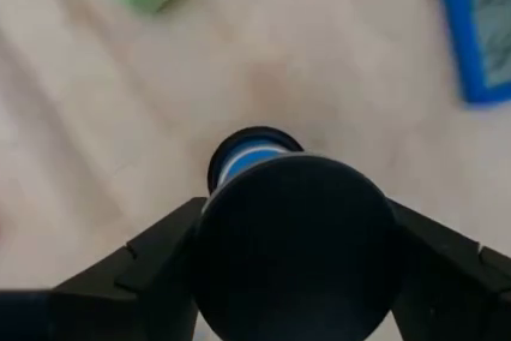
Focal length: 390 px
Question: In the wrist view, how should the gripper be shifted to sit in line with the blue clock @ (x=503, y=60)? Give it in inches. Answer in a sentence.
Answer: To center the blue clock on the tool axis, the gripper moves 4.0 inches right and 1.2 inches up.

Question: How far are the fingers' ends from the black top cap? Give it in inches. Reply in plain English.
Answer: Distance from the fingertips to the black top cap: 1.0 inches.

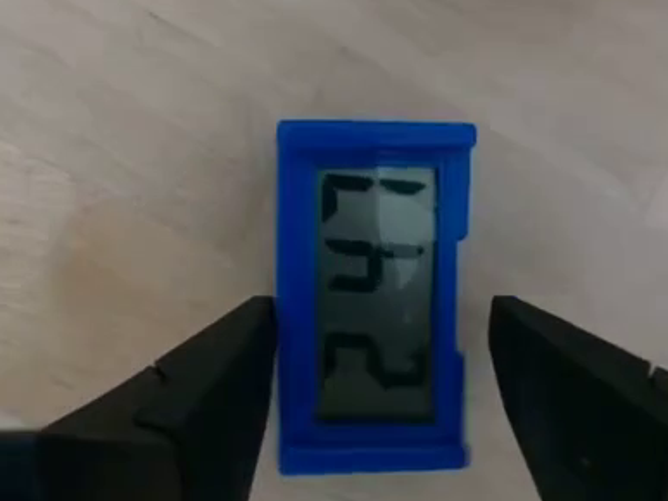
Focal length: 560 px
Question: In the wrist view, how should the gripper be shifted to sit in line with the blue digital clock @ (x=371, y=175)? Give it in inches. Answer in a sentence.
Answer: To center the blue digital clock on the tool axis, the gripper moves 0.1 inches left and 1.1 inches up.

